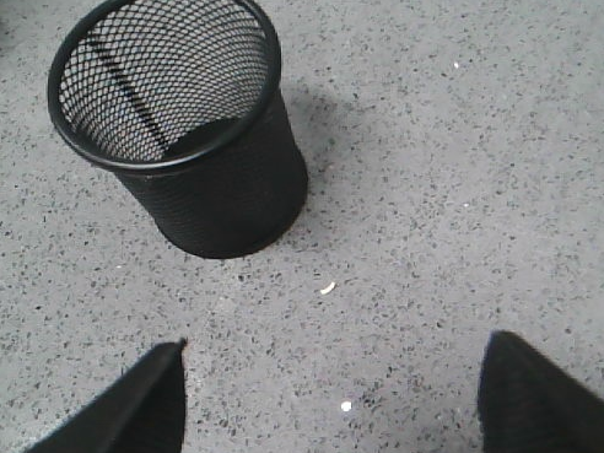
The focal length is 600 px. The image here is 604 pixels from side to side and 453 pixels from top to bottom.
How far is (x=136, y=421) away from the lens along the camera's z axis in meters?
0.088

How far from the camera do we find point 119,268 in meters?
0.301

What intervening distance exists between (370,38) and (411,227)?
0.121 m

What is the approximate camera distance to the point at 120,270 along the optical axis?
30.0 centimetres

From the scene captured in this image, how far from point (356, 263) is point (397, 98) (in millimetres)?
97

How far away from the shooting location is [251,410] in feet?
0.866

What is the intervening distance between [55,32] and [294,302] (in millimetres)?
230

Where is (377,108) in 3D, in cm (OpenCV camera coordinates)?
(4.1, -6.3, 32.0)

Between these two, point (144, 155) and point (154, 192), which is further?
point (144, 155)

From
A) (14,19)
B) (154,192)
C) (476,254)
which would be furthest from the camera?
(14,19)

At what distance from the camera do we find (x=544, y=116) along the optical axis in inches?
11.98

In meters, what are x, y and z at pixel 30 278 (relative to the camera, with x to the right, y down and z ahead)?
(-0.133, 0.025, 0.306)

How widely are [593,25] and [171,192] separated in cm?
24.9

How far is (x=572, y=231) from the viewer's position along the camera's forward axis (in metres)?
0.277

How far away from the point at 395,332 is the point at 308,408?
5.0 centimetres

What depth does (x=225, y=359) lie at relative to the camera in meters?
0.275

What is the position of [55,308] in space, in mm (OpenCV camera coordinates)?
(-117, 39, 297)

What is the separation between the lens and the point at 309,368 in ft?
0.879

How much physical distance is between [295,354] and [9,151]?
0.647ft

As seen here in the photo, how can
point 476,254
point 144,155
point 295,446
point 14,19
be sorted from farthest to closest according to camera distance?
point 14,19
point 144,155
point 476,254
point 295,446

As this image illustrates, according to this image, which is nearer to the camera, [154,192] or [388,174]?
[154,192]

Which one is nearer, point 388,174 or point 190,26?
point 190,26

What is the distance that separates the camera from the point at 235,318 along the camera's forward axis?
11.12 inches
